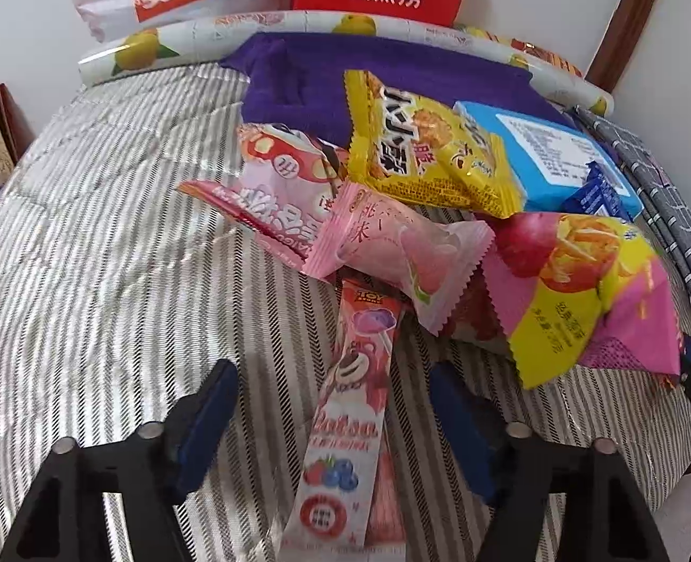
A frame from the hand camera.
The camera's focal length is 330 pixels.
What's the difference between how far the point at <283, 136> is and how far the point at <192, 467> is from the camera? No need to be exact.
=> 7 centimetres
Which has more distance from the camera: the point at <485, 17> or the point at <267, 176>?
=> The point at <485, 17>
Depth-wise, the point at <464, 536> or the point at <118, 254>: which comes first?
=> The point at <464, 536>
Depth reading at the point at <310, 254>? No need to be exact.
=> 14 centimetres
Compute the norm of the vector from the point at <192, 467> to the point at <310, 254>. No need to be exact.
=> 9 centimetres
